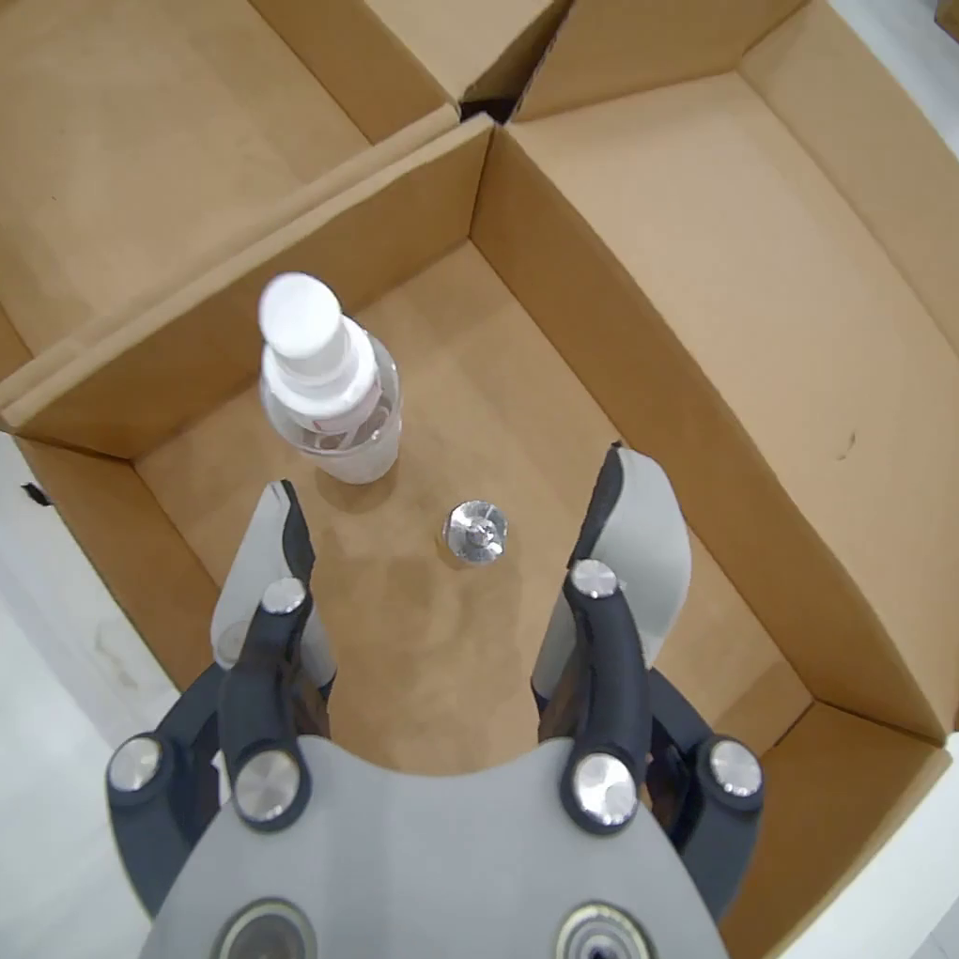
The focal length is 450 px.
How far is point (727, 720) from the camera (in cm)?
22.0
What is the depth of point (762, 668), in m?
0.225
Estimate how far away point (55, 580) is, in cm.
20.1
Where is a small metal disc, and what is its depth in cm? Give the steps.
Position in the image: (473, 532)
Edges: (444, 527), (505, 536)
Size in pixels = √((505 - 444)² + (536 - 527)²) = 62 px
Physical size ≈ 2.4 cm
Depth = focal length × physical size / size in pixels = 450 × 2.4 / 62 = 17.4 cm
